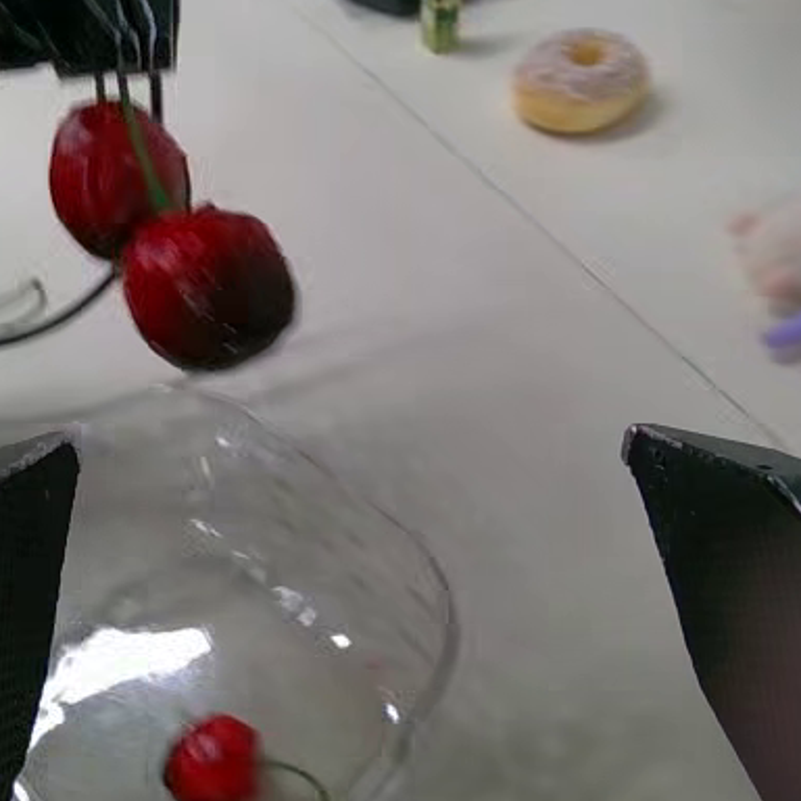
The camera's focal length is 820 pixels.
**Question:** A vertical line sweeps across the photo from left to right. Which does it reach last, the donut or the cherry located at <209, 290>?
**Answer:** The donut

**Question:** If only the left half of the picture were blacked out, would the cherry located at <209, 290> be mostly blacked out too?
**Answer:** Yes

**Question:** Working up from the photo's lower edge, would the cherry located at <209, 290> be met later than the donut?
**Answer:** No

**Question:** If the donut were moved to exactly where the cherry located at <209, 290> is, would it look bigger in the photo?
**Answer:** Yes

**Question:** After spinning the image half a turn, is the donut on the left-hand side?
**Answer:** Yes

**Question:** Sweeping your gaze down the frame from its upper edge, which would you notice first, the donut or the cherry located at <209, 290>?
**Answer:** The donut

